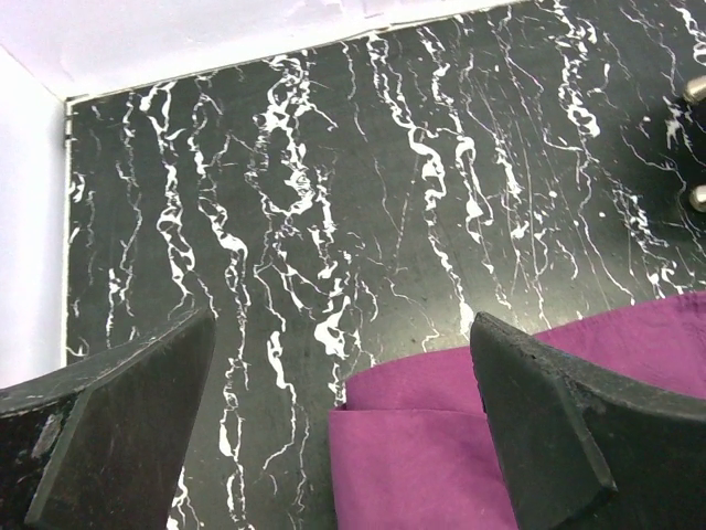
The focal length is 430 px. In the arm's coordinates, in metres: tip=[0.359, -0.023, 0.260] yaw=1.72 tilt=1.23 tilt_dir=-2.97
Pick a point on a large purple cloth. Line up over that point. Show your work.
Large purple cloth: pixel (413, 453)
Where the gripper would land: (359, 379)
Error right in the image: about 0.035 m
Error up in the image: about -0.049 m
Image right, in the arm's axes = (cos(yaw), sin(yaw)) = (cos(1.72), sin(1.72)) = (-0.149, 0.989)
Image up, in the arm's axes = (-sin(yaw), cos(yaw)) = (-0.989, -0.149)
Move = error right * image right + error up * image up = 0.035 * (-0.149, 0.989) + (-0.049) * (-0.989, -0.149) = (0.043, 0.042) m
Goal = tip + move = (0.359, -0.023) + (0.043, 0.042) = (0.402, 0.019) m
Length of the move = sqrt(0.043^2 + 0.042^2) = 0.060 m
Already lined up (within 0.02 m)? 0.060 >= 0.02, so no
